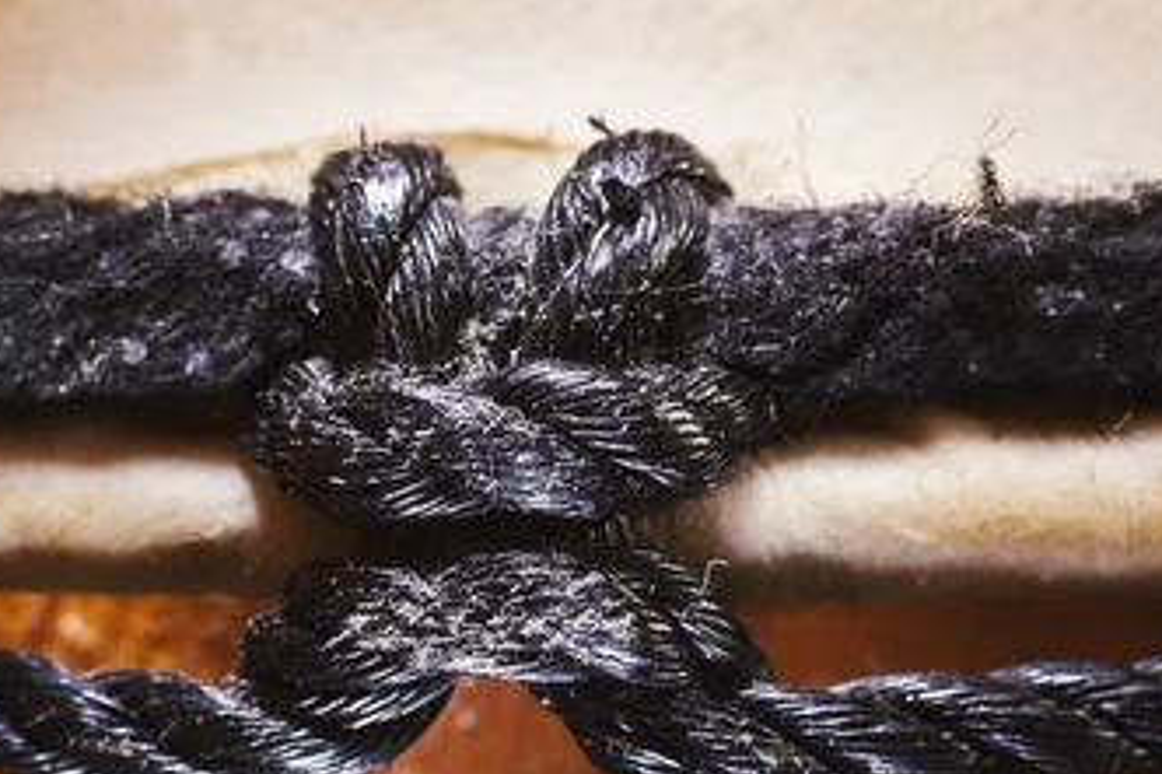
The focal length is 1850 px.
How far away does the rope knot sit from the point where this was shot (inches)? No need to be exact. around 3 in
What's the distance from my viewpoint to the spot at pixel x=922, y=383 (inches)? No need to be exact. around 3 in
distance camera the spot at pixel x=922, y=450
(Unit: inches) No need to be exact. around 3 in
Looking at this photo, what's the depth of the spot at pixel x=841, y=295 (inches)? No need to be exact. around 3 in
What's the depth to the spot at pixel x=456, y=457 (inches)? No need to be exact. around 3 in
